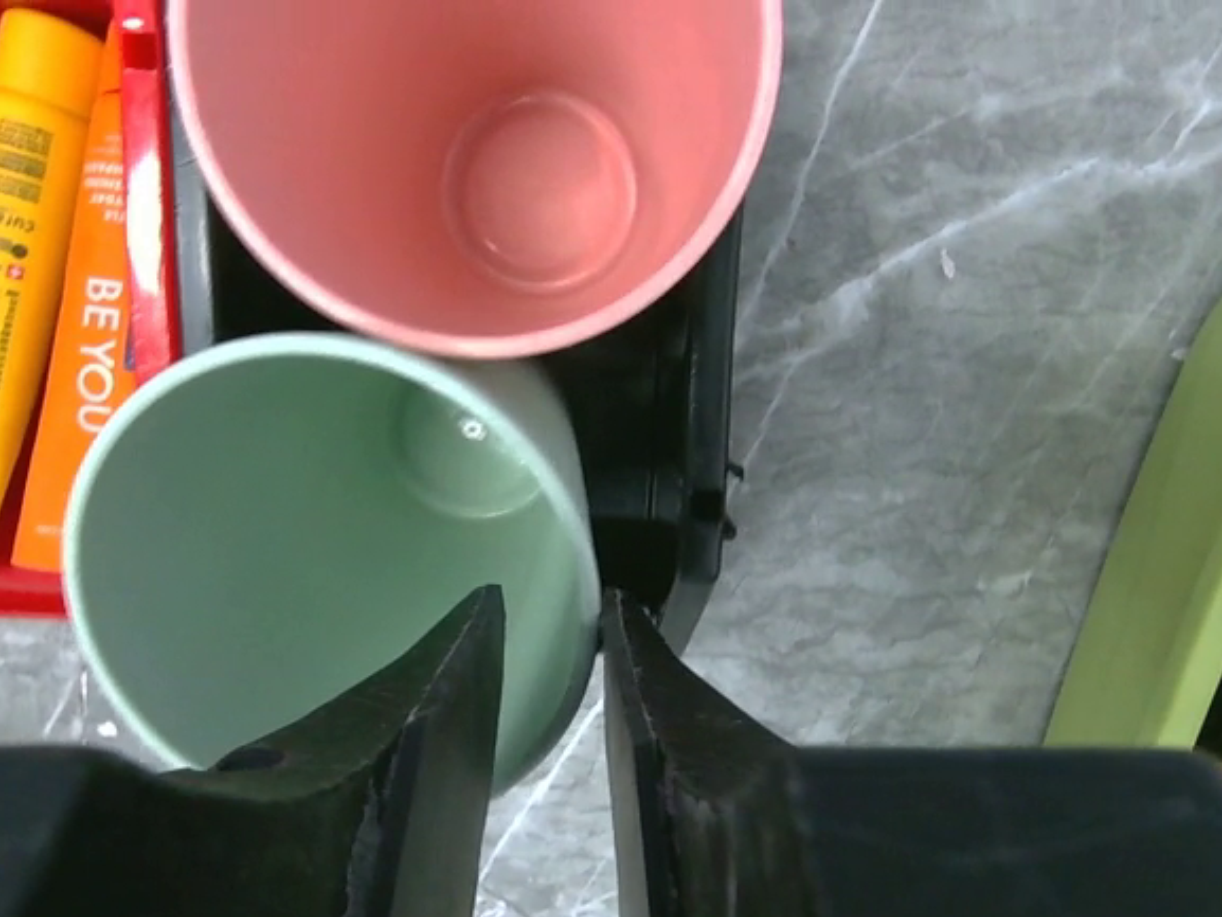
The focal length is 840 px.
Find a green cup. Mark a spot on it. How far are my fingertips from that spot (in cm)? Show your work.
Where the fingertips would meet: at (548, 607), depth: about 14.9 cm
Green cup: at (289, 507), depth: about 18.3 cm
Ahead = object depth - fingertip depth = 18.3 - 14.9 = 3.4 cm
Right of the fingertips: about -5.8 cm
Down from the fingertips: about -1.8 cm
Straight-line distance = sqrt(ahead^2 + right^2 + down^2) = sqrt(3.4^2 + (-5.8)^2 + (-1.8)^2) = 7.0 cm
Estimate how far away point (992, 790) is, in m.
0.032
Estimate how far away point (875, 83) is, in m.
0.236
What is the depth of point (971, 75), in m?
0.235
